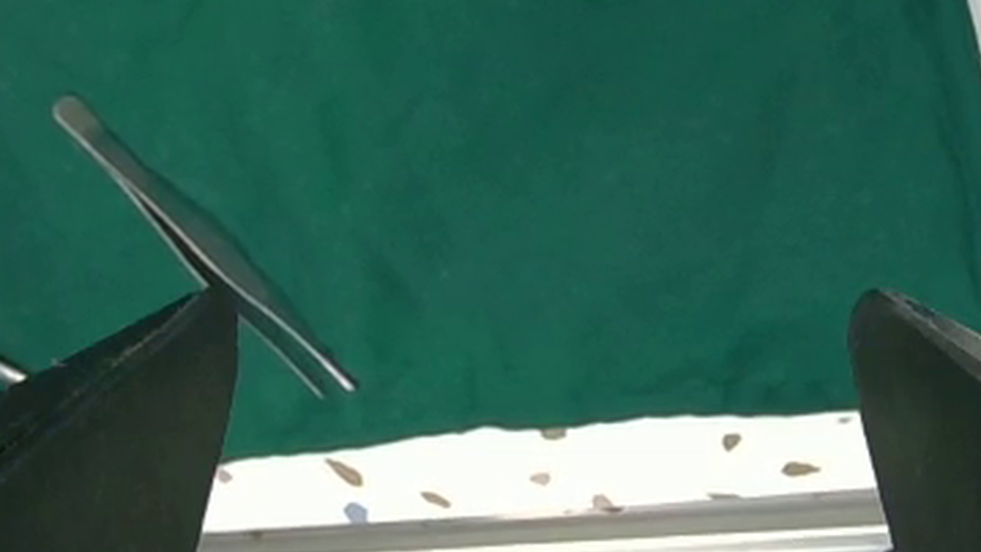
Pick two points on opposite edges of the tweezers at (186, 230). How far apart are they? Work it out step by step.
True size ≈ 14.2 cm
Endpoints: (57, 101), (349, 392)
Size in the image = √((349 − 57)² + (392 − 101)²) = 412 px
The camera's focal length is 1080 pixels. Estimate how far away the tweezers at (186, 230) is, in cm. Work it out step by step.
Distance = focal length × true size / size in the image = 1080 × 14.2 / 412 = 37.2 cm
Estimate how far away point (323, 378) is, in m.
0.394
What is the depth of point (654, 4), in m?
0.276
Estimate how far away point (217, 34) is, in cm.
31.9
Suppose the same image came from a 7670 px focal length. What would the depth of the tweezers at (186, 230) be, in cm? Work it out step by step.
Distance = focal length × true size / size in the image = 7670 × 14.2 / 412 = 264.4 cm
